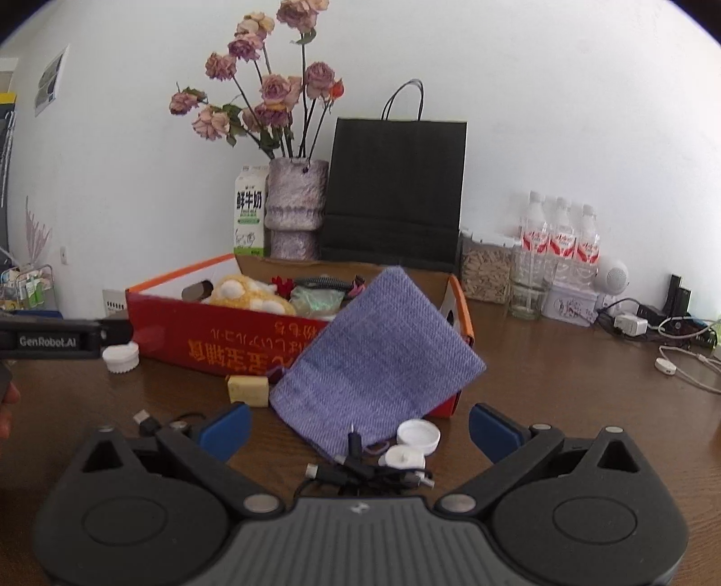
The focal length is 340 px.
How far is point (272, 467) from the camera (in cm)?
19.8
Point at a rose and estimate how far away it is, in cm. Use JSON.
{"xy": [319, 76], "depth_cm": 47.3}
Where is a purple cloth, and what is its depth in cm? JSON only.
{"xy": [389, 359], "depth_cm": 23.9}
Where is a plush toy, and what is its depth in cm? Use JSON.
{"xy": [239, 291], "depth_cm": 33.4}
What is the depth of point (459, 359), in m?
0.226
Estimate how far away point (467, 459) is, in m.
0.216
